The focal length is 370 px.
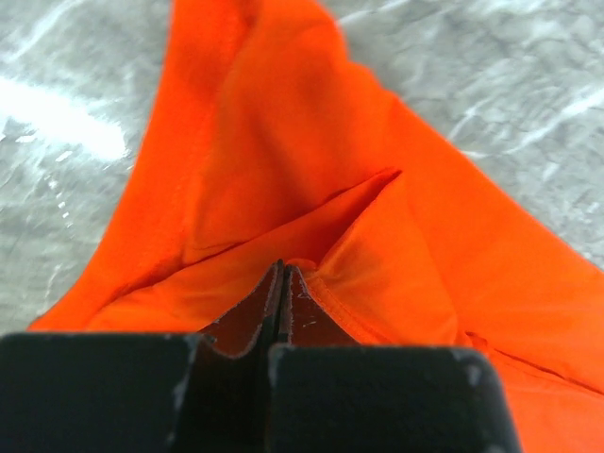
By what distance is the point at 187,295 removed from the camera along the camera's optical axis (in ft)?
0.535

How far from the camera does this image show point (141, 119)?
139 millimetres

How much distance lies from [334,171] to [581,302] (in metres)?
0.222

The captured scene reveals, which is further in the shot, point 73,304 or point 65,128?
point 73,304

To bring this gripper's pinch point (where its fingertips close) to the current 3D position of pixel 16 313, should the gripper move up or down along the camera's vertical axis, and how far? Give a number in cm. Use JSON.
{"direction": "down", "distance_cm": 2.0}

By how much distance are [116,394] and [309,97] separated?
0.440ft

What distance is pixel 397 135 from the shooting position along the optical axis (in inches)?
6.59

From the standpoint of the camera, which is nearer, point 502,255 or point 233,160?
point 233,160

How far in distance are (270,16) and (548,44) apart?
0.132m

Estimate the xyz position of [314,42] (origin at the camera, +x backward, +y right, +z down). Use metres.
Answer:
(-0.138, 0.005, -0.070)

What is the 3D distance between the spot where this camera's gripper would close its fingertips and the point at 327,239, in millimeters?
32

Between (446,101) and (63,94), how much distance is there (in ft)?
0.513

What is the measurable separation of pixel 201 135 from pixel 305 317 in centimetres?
9.0

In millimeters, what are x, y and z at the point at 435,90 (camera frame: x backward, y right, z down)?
(-165, 61, -62)

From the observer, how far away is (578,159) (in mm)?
208

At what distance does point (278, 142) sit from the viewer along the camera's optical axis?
0.151 meters

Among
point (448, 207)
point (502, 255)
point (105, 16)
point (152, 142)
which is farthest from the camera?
point (502, 255)

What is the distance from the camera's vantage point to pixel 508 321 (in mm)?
249

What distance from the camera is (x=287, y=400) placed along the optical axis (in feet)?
0.100

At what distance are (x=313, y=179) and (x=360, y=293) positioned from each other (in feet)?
0.199

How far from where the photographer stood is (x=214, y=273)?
0.540ft

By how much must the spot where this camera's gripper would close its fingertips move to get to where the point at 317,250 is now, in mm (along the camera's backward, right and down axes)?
(-25, 14, -8)

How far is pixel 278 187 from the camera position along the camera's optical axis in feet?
0.530

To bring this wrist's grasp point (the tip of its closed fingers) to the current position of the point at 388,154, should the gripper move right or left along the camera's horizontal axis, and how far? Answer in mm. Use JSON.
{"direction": "right", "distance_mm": 46}

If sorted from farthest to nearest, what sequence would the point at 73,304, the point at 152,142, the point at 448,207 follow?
the point at 448,207 > the point at 73,304 > the point at 152,142

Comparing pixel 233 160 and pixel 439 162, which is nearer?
pixel 233 160

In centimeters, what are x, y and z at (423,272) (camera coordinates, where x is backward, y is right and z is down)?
(-19.4, 6.4, 2.3)
